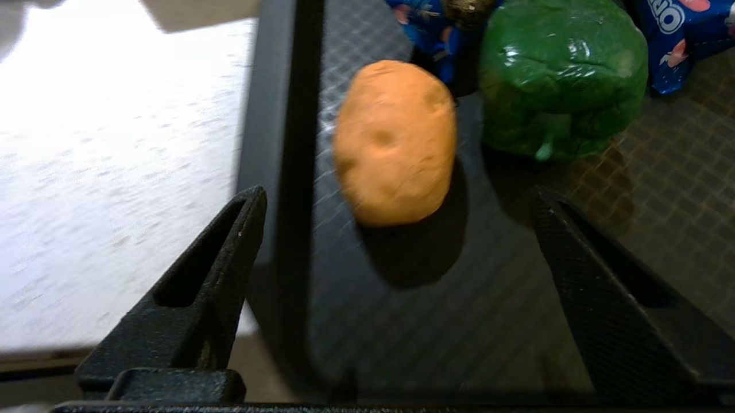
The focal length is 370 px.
Q1. How far into the scene is the potato, counting from the camera (inches)?
A1. 6.4 inches

Q2. How far into the scene is the snack packets, counting from the camera (inches)?
A2. 7.8 inches

Q3. How far into the scene is the black tray, counting from the camera (inches)?
A3. 7.5 inches

Q4. 3 inches of clearance, enough for the potato?
A4. yes

